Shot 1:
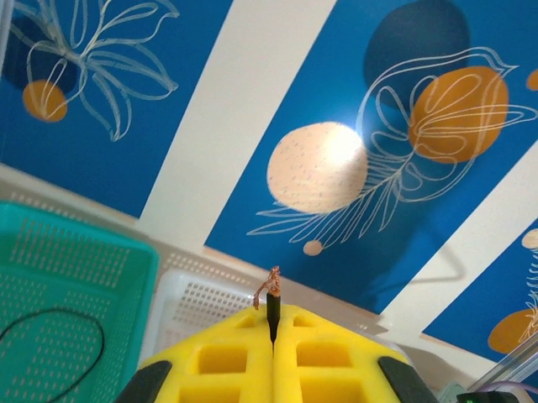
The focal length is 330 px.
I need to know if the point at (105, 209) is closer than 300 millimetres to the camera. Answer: Nope
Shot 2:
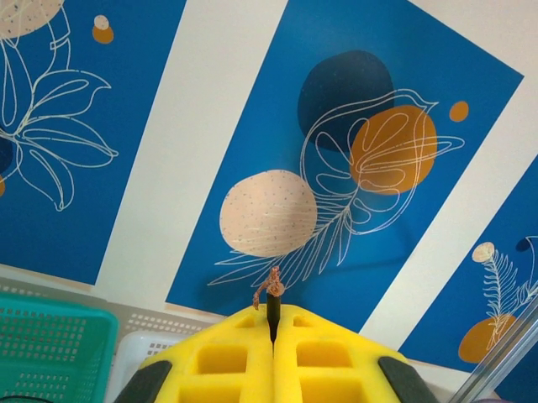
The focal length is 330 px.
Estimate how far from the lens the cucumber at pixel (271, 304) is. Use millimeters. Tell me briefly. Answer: About 87 millimetres from the camera.
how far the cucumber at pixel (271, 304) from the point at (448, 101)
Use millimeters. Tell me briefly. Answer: Approximately 581 millimetres.
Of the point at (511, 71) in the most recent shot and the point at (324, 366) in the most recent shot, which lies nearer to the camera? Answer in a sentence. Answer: The point at (324, 366) in the most recent shot is closest.
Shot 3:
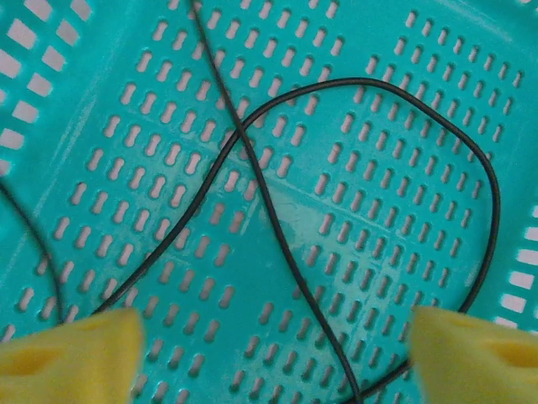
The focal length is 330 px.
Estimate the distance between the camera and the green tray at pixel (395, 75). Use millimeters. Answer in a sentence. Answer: It's about 152 millimetres away.
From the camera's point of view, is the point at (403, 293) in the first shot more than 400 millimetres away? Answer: Yep
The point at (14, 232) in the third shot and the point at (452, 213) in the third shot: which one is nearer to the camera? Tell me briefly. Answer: The point at (14, 232) in the third shot, I think.
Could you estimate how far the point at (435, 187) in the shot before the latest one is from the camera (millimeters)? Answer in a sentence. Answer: I'd estimate 608 millimetres.
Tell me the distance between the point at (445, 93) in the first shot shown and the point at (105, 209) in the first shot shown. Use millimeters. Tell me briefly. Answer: Somewhere around 596 millimetres.
